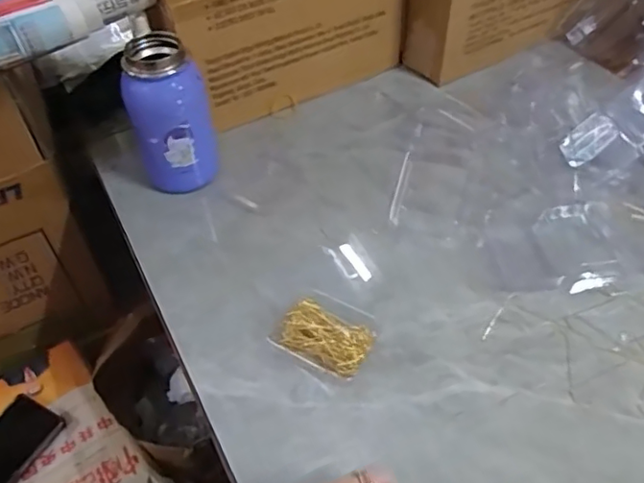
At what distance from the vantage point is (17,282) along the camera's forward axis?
2.367 ft

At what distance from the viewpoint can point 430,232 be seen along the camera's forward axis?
53.6 centimetres

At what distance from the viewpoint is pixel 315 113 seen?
670 mm

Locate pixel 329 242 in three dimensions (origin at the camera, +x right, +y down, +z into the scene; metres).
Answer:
(0.007, 0.001, 0.531)

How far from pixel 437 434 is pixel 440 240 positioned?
18.5 centimetres

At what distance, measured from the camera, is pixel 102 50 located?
71.6 centimetres

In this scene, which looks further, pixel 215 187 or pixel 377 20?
pixel 377 20

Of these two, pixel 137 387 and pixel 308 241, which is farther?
pixel 137 387

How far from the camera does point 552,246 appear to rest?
1.711 feet

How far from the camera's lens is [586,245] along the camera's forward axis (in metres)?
0.521

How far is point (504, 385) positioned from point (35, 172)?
534 mm

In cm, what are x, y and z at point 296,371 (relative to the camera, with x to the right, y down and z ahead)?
(-2.0, 9.9, 43.8)

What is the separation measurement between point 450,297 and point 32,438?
55.0 centimetres

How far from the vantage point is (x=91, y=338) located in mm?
832

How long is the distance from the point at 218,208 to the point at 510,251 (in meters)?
0.284

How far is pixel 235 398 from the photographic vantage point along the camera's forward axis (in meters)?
0.428

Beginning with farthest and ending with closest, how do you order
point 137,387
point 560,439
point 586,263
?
point 137,387
point 586,263
point 560,439

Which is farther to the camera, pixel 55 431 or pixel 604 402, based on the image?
pixel 55 431

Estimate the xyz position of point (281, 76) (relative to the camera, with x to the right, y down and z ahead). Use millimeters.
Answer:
(-46, -189, 654)

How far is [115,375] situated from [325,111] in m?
0.516

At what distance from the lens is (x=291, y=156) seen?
2.037 ft

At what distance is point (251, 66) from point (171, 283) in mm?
261

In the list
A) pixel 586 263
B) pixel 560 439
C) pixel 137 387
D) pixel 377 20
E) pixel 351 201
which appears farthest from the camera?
pixel 137 387
